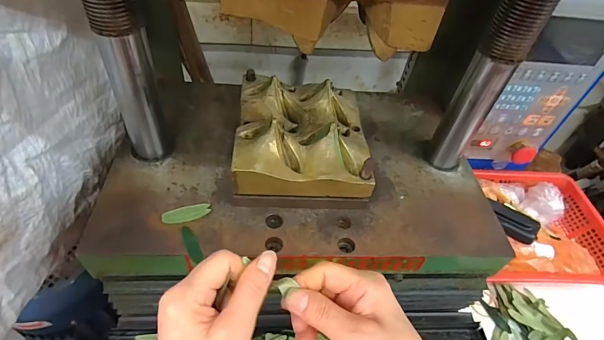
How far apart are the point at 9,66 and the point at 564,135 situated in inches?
50.67

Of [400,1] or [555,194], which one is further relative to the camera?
[555,194]

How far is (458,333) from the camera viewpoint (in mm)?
488

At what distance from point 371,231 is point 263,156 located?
6.27 inches

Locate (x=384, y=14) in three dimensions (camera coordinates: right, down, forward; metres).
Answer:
(0.062, -0.118, 0.261)

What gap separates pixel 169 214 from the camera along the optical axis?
15.90 inches

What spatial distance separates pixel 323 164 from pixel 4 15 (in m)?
0.35

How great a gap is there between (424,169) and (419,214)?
0.09m

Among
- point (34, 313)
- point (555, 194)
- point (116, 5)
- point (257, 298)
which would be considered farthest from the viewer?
point (555, 194)

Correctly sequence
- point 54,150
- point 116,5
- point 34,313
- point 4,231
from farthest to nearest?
point 34,313 > point 54,150 > point 4,231 > point 116,5

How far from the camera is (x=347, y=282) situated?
0.804ft

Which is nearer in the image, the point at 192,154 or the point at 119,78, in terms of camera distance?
the point at 119,78

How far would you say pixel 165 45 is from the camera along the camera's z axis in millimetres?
586

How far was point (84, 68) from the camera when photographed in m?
0.46

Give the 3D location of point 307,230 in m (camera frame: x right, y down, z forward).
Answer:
(0.007, 0.072, 0.411)

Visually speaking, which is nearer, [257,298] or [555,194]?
[257,298]

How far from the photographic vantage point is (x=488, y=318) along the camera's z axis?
54.0 centimetres

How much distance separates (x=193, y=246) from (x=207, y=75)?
36.5 centimetres

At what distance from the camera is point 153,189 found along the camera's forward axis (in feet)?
1.40

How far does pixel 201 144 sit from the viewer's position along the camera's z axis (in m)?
0.50

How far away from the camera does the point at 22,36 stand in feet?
1.16

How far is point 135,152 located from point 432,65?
519mm

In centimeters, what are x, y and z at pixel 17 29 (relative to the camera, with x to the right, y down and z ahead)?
(-28.8, -14.2, 34.8)
